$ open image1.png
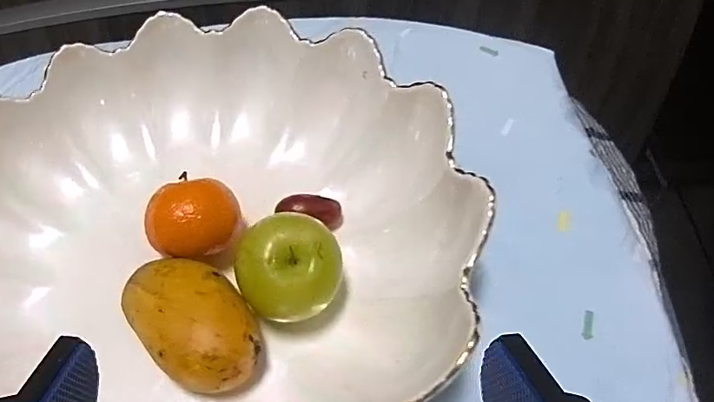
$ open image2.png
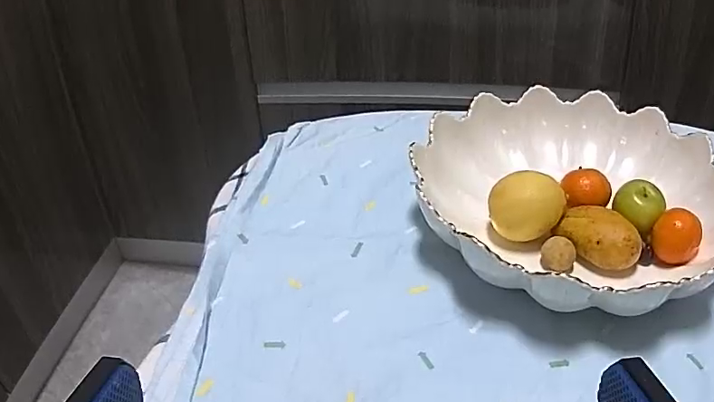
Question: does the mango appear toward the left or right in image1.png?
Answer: Left

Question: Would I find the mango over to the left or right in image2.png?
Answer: Right

